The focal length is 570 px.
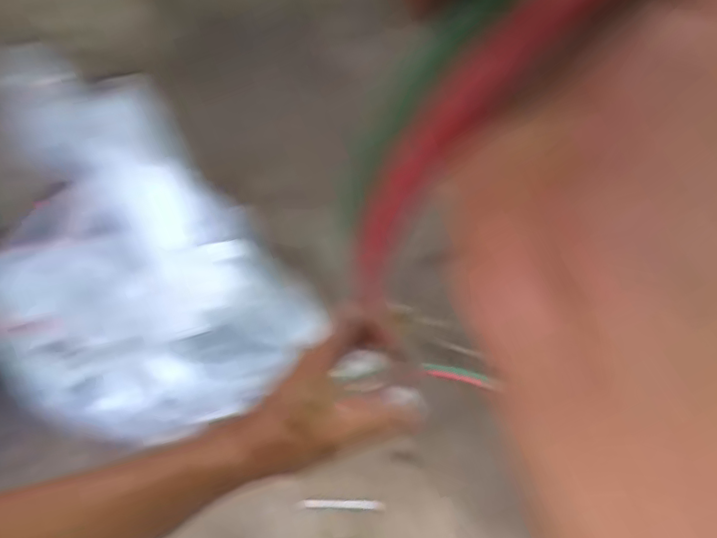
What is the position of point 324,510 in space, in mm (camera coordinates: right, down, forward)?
(-76, 539, 1281)

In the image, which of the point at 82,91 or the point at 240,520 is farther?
the point at 82,91

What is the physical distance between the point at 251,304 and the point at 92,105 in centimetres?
79.8

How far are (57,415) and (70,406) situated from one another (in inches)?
1.36

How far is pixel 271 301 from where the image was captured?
4.131 feet

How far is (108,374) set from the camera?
1.278m

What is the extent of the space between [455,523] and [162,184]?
1.077 metres

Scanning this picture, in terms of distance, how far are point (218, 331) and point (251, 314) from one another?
8.4 cm

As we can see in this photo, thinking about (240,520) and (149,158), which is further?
(149,158)

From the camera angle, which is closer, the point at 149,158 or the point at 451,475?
the point at 451,475

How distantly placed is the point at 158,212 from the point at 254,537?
0.817 meters

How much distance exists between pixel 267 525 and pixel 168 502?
99.0 cm

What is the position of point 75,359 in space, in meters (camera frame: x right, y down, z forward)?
(-0.634, 0.203, 1.286)

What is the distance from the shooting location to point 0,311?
132.6 cm

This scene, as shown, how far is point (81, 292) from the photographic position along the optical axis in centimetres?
139.7

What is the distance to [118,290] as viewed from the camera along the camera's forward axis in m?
1.414

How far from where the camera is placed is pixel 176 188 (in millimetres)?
1485

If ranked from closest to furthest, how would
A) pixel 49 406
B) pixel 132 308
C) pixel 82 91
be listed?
1. pixel 49 406
2. pixel 132 308
3. pixel 82 91

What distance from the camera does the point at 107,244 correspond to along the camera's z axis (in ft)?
4.730

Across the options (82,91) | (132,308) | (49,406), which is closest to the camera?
(49,406)

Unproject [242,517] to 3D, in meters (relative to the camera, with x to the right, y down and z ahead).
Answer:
(-0.258, 0.552, 1.274)

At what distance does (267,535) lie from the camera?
1261mm

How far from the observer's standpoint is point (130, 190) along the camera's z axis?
4.837 ft
